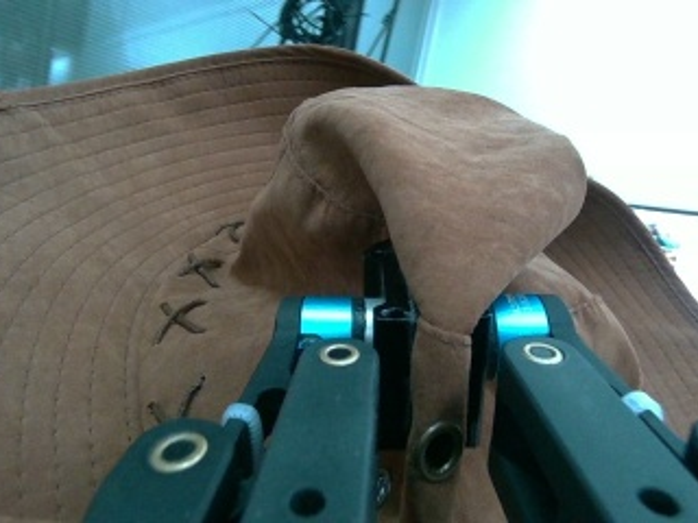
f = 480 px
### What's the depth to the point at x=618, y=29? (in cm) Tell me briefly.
The estimated depth of the point at x=618, y=29 from the camera is 251.5 cm.

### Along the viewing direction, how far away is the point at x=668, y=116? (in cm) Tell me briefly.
The point at x=668, y=116 is at a depth of 226.4 cm.

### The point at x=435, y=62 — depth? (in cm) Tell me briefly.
From the viewpoint of this photo, the point at x=435, y=62 is 337.6 cm away.

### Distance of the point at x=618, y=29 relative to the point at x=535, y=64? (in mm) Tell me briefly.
distance from the point at x=535, y=64 to the point at x=618, y=29 is roughly 482 mm

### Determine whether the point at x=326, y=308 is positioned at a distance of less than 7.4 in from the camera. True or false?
true

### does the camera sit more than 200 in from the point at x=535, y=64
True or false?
false

